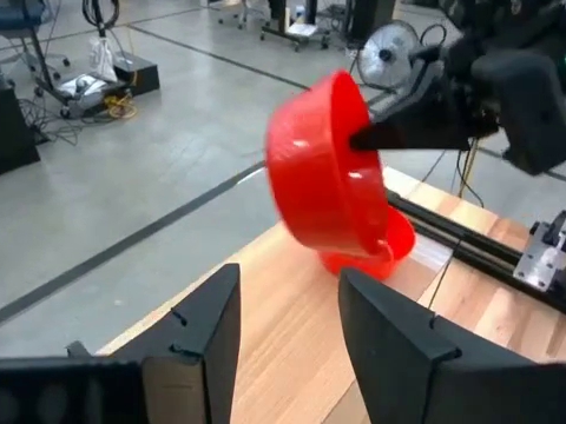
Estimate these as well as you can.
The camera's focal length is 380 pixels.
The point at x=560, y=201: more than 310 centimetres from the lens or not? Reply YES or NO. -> NO.
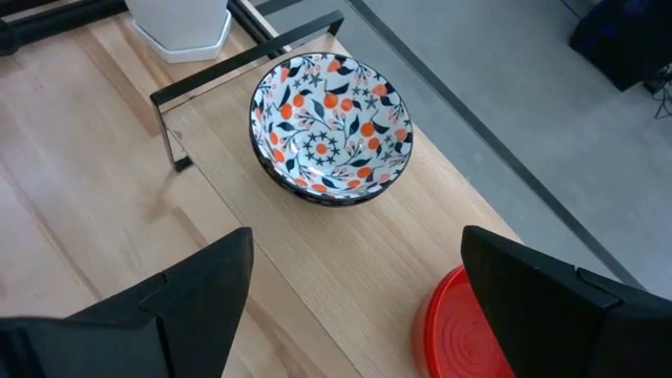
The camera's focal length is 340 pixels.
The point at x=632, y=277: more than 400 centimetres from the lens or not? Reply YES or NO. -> NO.
